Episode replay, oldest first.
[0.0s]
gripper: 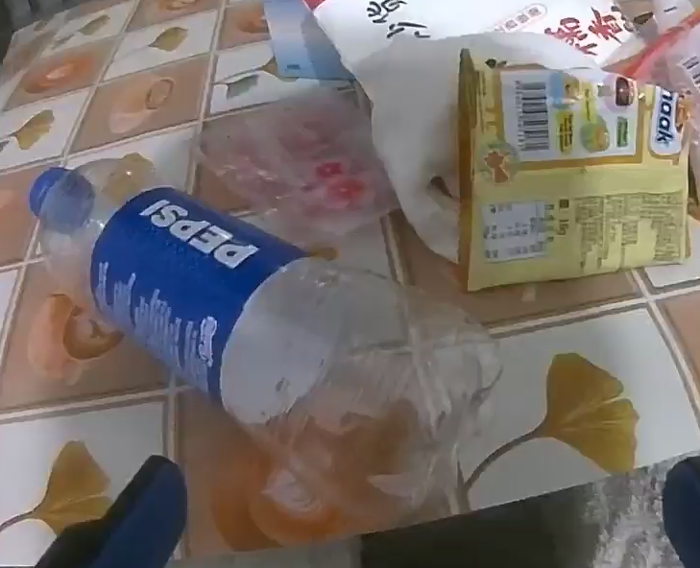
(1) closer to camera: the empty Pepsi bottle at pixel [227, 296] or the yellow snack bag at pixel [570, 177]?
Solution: empty Pepsi bottle
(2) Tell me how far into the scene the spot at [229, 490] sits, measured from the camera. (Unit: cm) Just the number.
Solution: 19.7
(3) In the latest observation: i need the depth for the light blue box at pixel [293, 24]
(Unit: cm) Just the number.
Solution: 34.8
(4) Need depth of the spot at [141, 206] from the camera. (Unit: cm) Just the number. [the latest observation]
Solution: 20.5
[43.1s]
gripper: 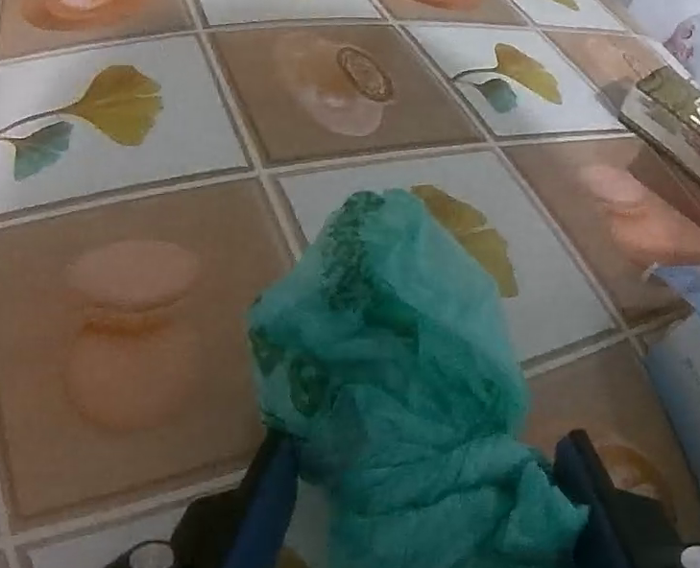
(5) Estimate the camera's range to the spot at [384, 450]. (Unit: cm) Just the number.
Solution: 10.3
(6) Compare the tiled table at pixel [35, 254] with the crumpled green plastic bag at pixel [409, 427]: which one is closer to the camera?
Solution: crumpled green plastic bag
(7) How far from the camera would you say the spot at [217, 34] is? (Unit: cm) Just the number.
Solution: 25.1
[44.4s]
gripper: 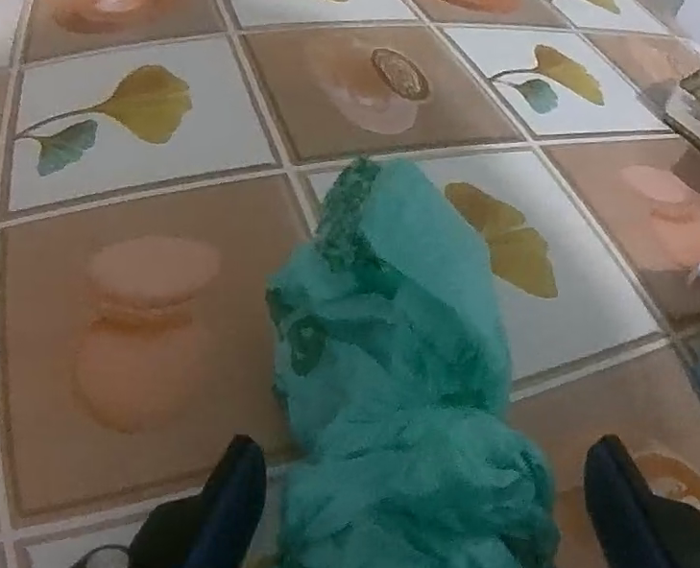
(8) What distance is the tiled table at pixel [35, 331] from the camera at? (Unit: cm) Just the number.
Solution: 14.6
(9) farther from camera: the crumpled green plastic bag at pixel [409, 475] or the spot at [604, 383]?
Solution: spot at [604, 383]
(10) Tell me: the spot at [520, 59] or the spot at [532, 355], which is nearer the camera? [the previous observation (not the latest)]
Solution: spot at [532, 355]
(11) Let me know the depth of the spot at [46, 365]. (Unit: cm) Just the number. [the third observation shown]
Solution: 14.1
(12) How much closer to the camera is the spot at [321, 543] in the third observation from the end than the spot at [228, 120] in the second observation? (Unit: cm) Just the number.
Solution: 3.2
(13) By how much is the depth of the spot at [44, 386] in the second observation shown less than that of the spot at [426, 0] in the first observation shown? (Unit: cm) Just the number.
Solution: 12.4
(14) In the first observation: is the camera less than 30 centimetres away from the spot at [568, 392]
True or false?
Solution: true
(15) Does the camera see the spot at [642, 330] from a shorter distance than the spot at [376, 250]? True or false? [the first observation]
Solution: true
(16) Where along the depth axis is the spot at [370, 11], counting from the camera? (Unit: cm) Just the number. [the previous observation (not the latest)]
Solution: 29.0
